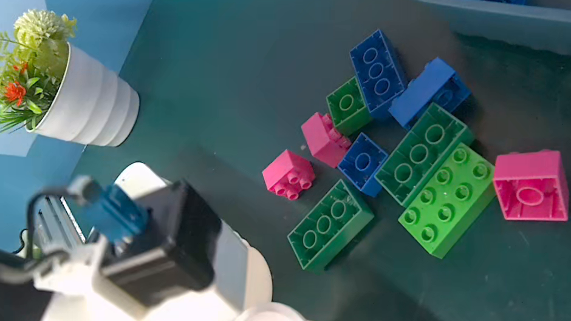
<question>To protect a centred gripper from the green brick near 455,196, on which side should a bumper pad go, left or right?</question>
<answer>Right</answer>
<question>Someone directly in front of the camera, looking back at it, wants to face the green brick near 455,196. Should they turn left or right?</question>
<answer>Left</answer>
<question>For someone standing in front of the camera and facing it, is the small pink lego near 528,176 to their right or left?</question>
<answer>Left</answer>
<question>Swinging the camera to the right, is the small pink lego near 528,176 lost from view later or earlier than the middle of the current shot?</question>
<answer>Later</answer>
